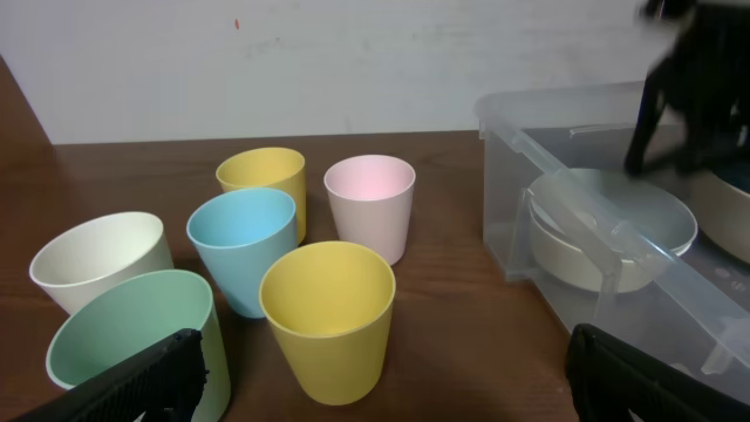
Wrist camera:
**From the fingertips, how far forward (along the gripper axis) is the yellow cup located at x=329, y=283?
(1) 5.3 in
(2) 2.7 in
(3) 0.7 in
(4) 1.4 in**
(1) 5.3 in

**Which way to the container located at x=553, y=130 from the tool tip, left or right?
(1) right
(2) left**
(1) right

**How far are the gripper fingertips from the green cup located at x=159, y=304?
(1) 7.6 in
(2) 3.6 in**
(1) 7.6 in

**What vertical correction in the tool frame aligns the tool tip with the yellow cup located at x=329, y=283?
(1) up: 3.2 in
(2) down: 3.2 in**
(2) down: 3.2 in

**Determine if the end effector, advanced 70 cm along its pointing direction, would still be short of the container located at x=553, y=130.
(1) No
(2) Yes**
(1) No

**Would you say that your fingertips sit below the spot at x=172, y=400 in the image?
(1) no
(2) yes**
(1) no

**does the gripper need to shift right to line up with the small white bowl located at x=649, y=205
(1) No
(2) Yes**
(2) Yes

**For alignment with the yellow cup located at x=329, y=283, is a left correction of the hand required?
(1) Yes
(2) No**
(1) Yes

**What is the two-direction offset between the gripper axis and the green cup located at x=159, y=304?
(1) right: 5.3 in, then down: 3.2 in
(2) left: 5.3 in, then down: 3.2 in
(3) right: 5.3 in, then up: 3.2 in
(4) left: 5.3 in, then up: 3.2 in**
(2) left: 5.3 in, then down: 3.2 in

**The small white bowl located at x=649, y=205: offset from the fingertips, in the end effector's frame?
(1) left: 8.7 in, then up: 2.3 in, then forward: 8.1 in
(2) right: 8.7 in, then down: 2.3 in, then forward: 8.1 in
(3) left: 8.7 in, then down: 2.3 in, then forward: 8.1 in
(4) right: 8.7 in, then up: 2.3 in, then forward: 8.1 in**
(2) right: 8.7 in, then down: 2.3 in, then forward: 8.1 in

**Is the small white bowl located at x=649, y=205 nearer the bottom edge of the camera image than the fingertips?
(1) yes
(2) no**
(2) no

